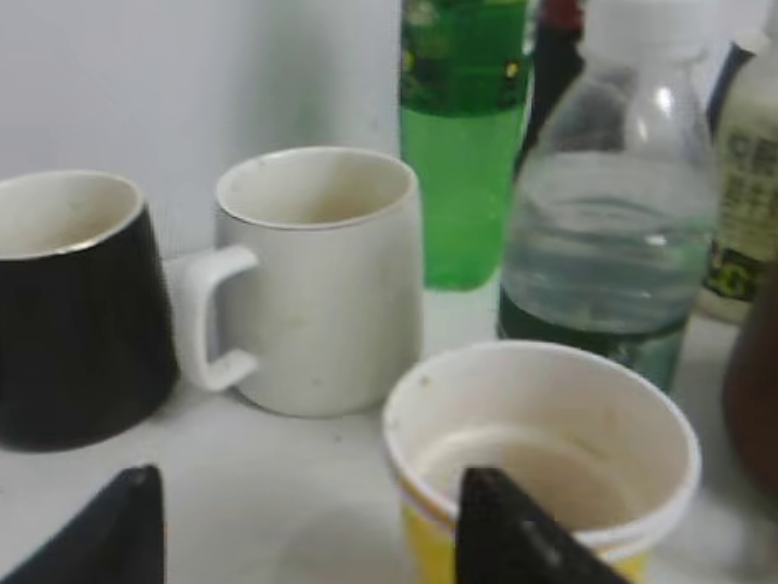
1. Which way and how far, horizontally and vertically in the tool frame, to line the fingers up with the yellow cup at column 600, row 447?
right: 7.8 cm, down: 3.5 cm
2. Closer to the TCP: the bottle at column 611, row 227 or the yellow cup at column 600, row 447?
the yellow cup
